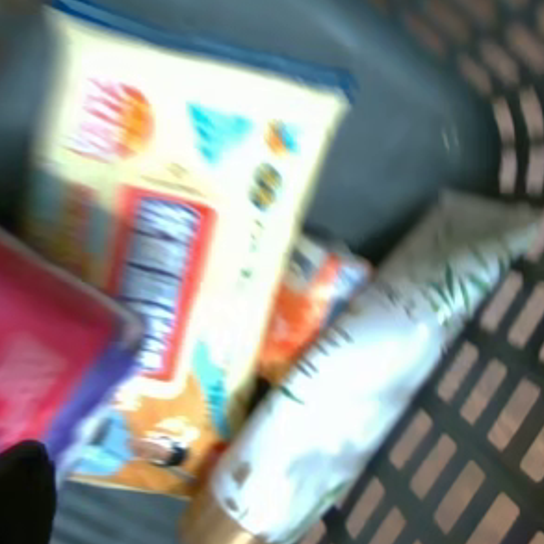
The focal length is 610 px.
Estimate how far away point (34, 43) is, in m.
0.274
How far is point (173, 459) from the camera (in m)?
0.290
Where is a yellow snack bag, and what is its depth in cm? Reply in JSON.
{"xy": [190, 127], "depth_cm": 27.4}
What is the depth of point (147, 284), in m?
0.276
